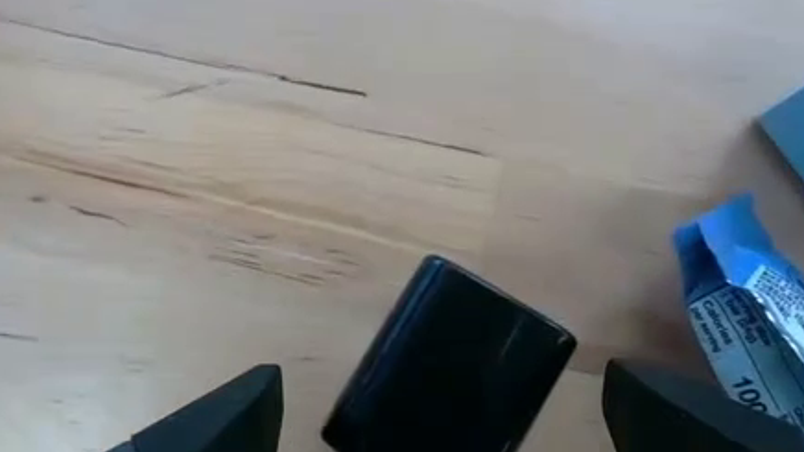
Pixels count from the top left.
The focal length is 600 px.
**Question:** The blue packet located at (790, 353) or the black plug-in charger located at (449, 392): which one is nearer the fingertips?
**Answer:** the black plug-in charger

